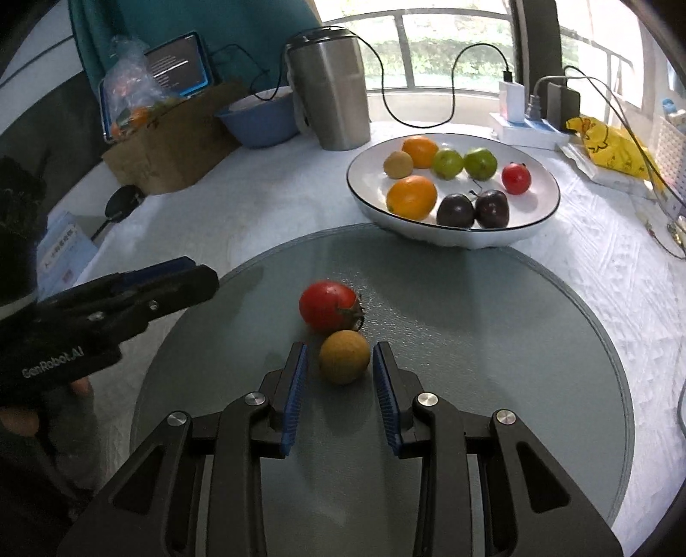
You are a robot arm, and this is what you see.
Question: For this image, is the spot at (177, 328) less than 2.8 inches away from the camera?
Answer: No.

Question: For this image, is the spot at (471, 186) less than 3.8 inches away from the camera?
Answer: No.

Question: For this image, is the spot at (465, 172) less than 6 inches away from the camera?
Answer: No.

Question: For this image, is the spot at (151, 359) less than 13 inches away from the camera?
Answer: Yes.

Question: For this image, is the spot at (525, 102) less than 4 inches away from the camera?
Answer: No.

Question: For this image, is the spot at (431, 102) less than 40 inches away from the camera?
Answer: No.

